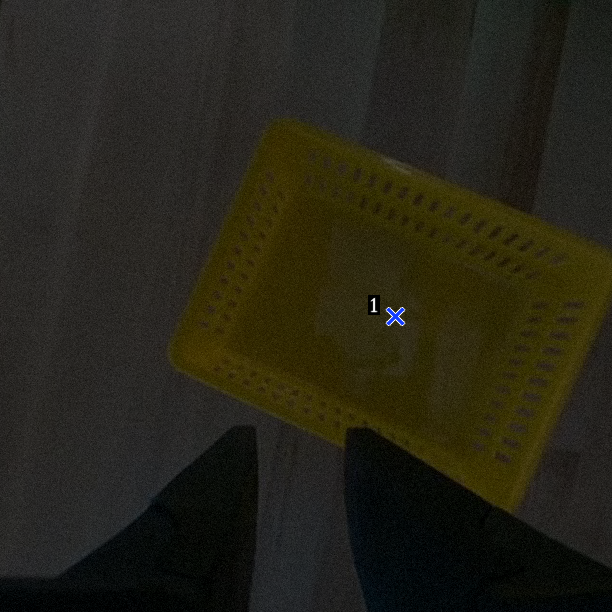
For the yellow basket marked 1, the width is 0.15 meters.
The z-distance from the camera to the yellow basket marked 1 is 0.30 meters.
